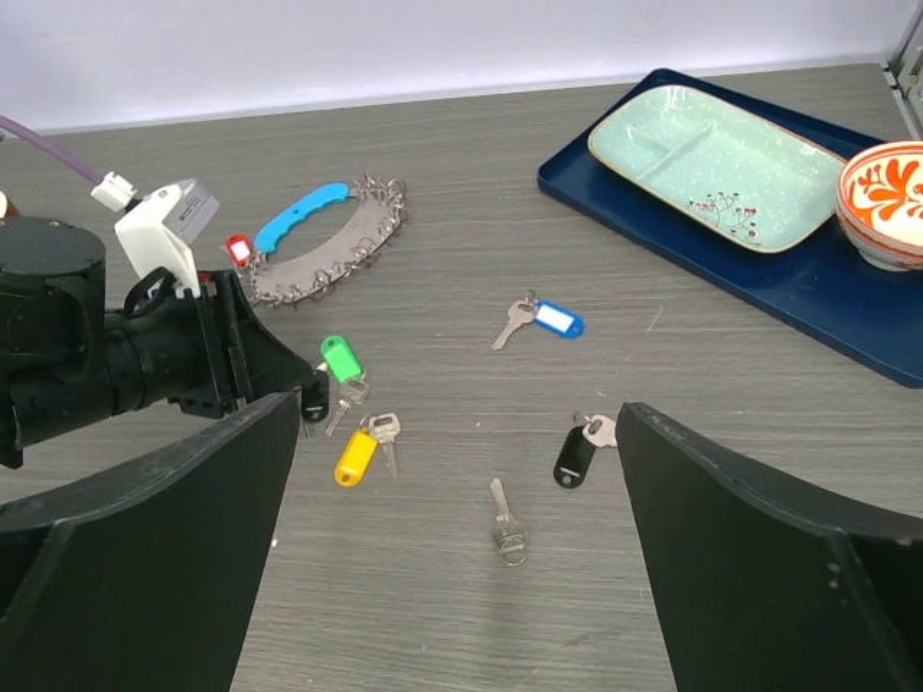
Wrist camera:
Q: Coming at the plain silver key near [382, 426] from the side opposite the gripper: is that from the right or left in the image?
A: left
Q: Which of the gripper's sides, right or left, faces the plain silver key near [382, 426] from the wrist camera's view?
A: left
